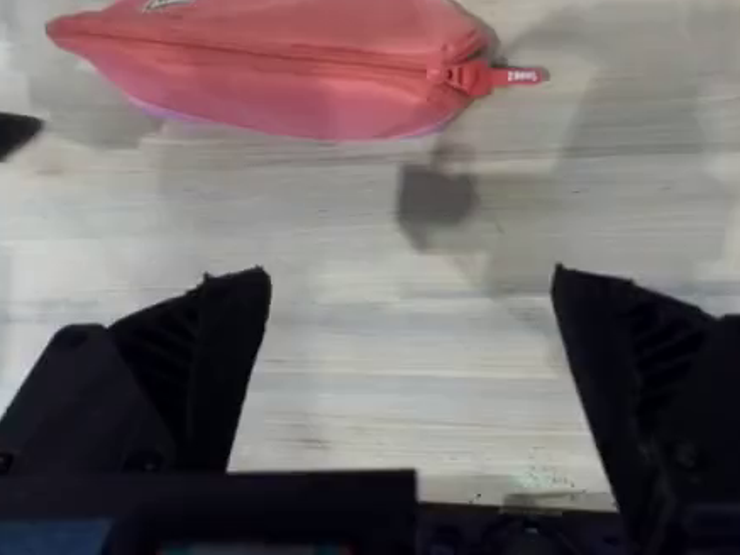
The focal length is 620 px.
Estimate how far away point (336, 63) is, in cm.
30.8
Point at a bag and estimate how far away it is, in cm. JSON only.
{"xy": [315, 61], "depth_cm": 30.9}
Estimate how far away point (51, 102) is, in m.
0.424
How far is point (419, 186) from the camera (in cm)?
39.5
